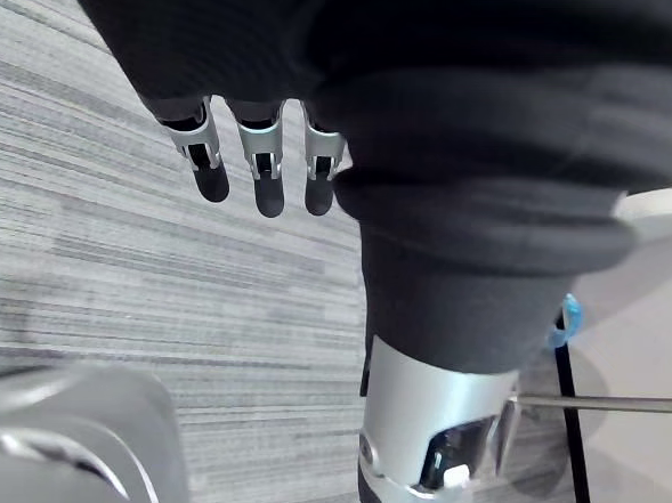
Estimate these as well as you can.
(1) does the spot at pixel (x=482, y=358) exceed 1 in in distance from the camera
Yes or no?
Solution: Yes
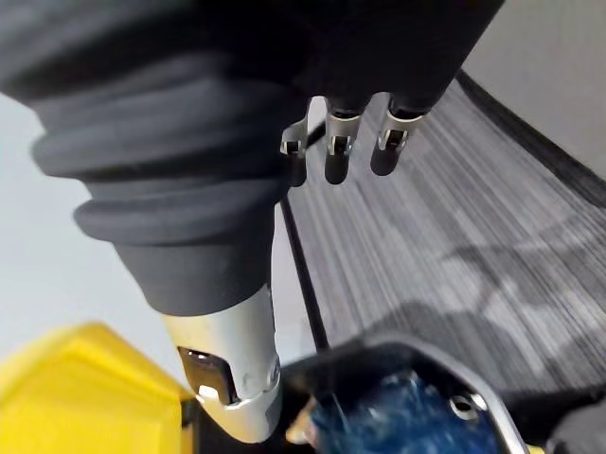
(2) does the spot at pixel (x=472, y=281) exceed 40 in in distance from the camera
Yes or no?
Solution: No
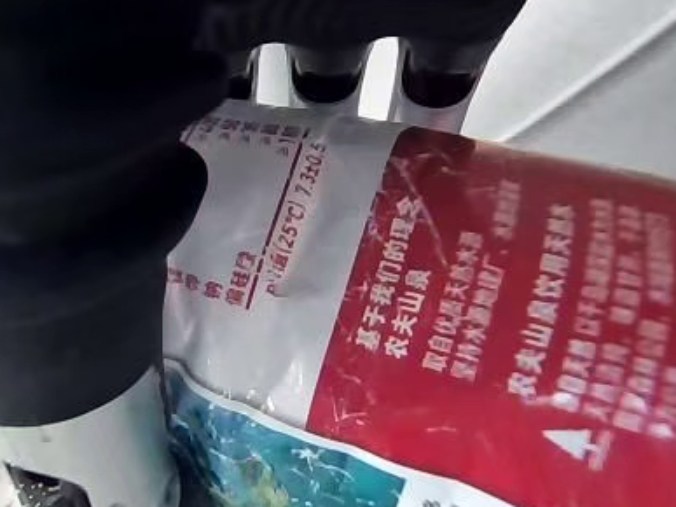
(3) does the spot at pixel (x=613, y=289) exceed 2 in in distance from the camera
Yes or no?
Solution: Yes
